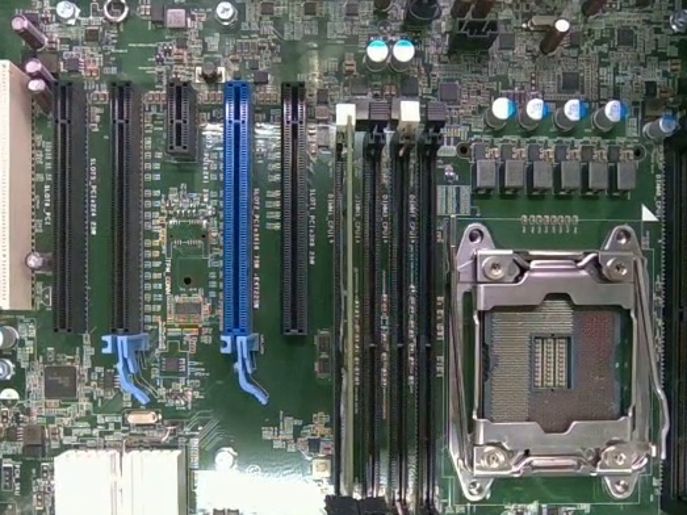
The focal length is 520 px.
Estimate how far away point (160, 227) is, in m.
0.192
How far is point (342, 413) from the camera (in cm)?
19.2
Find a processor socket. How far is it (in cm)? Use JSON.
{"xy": [553, 377], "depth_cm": 19.3}
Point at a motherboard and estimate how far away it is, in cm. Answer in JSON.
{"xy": [273, 256], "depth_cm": 19.3}
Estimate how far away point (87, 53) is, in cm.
19.1
